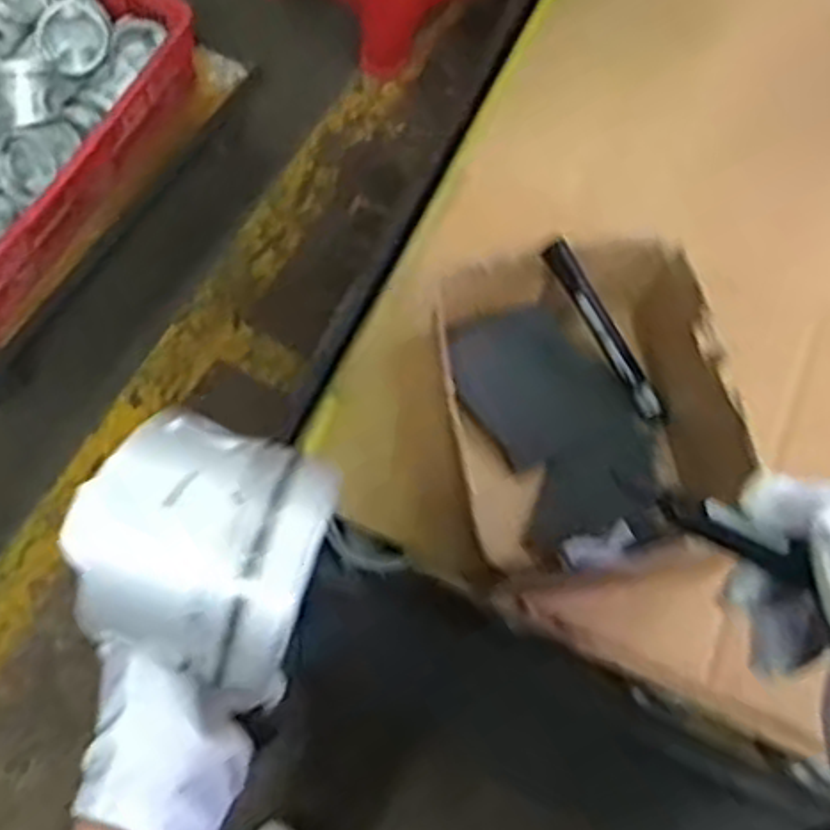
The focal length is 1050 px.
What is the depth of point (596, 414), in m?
0.614
